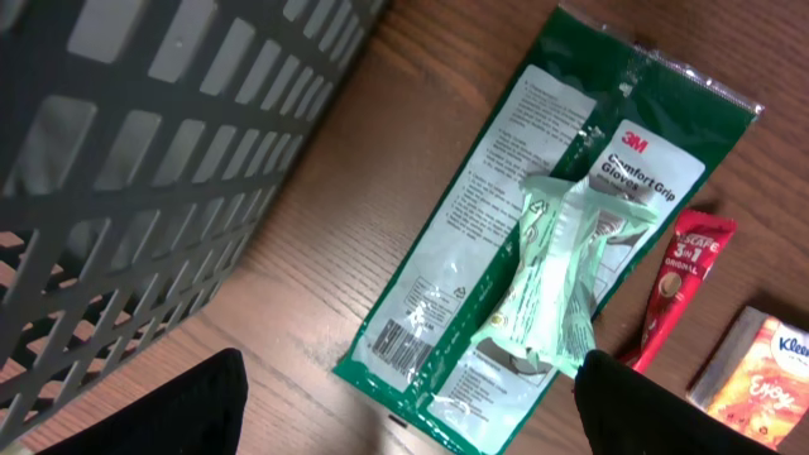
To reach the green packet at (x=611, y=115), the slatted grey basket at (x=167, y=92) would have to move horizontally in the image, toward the right.
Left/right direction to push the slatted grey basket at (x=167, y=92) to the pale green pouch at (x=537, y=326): right.
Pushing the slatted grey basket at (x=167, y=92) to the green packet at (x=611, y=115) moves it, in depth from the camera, farther
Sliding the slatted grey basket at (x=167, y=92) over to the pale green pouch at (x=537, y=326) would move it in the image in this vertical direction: down.
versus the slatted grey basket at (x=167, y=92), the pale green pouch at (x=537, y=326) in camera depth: farther
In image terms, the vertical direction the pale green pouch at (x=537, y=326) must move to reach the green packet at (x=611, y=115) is up.
